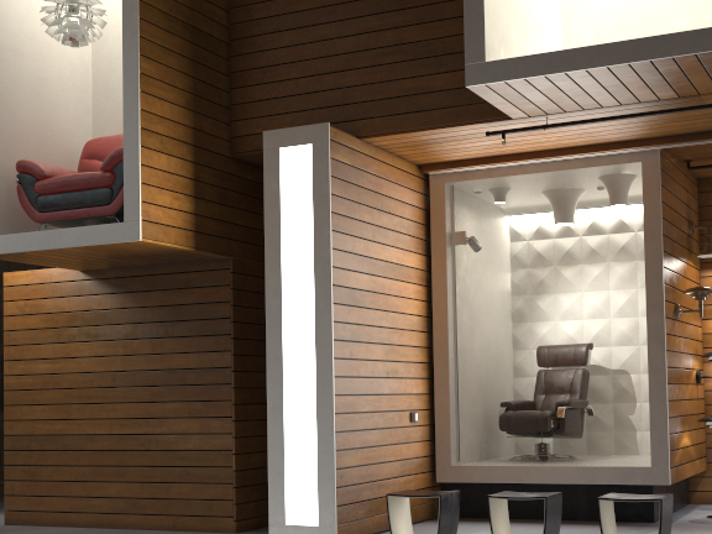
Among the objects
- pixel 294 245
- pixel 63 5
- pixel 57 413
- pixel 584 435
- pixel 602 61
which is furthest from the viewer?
pixel 584 435

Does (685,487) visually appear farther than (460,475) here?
Yes

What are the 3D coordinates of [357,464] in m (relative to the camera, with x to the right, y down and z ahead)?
(0.01, 1.48, 8.16)

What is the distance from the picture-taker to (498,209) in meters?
10.8

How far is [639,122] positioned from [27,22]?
4.99 m

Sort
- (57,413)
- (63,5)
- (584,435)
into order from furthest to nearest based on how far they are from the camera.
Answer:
(584,435)
(57,413)
(63,5)

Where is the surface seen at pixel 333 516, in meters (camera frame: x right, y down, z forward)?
(-0.17, 1.79, 7.80)

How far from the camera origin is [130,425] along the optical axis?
932 centimetres

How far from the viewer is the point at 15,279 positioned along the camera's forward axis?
1006 cm

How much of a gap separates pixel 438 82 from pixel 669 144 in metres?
1.90

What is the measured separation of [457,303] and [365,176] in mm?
1686

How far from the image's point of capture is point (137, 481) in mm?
9226

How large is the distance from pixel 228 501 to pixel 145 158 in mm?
2796

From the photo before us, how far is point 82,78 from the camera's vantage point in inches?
386

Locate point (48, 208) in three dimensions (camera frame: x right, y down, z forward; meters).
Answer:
(-2.35, -0.44, 8.61)

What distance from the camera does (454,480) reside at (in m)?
9.25

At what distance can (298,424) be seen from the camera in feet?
26.3

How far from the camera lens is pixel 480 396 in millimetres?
9997

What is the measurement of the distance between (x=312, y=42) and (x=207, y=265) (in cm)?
198

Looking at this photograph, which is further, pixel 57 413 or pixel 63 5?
pixel 57 413

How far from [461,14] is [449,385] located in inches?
122

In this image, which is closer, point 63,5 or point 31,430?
point 63,5

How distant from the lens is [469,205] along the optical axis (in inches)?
396
